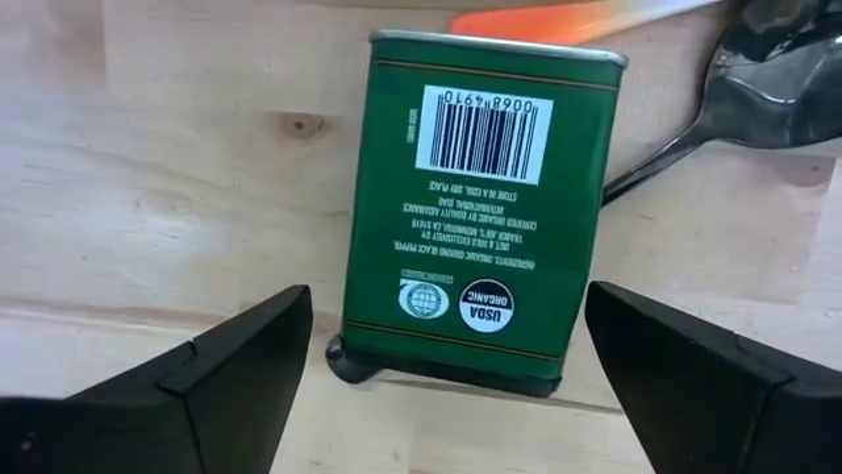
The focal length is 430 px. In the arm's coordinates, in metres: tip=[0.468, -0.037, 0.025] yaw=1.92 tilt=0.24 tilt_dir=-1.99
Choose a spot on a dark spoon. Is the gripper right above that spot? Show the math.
Dark spoon: pixel (771, 79)
Where the gripper would land: (460, 307)
Error right in the image ≈ 0.074 m
Error up in the image ≈ 0.057 m
Image right, in the arm's axes = (cos(yaw), sin(yaw)) = (cos(1.92), sin(1.92)) = (-0.342, 0.940)
Image up, in the arm's axes = (-sin(yaw), cos(yaw)) = (-0.940, -0.342)
Move = error right · image right + error up · image up = 0.074 · (-0.342, 0.940) + 0.057 · (-0.940, -0.342) = (-0.079, 0.050) m
New position = tip + move = (0.468, -0.037) + (-0.079, 0.050) = (0.389, 0.013) m
Distance to move = √((-0.079)² + 0.050²) = 0.093 m
Lined up (within 0.02 m)? 0.093 ≥ 0.02, so no
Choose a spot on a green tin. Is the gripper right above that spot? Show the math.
Green tin: pixel (475, 210)
Where the gripper would land: (460, 307)
Error right in the image ≈ 0.003 m
Error up in the image ≈ 0.026 m
Image right, in the arm's axes = (cos(yaw), sin(yaw)) = (cos(1.92), sin(1.92)) = (-0.342, 0.940)
Image up, in the arm's axes = (-sin(yaw), cos(yaw)) = (-0.940, -0.342)
Move = error right · image right + error up · image up = 0.003 · (-0.342, 0.940) + 0.026 · (-0.940, -0.342) = (-0.025, -0.006) m
New position = tip + move = (0.468, -0.037) + (-0.025, -0.006) = (0.443, -0.043) m
Distance to move = √((-0.025)² + (-0.006)²) = 0.026 m
Lined up (within 0.02 m)? 0.026 ≥ 0.02, so no
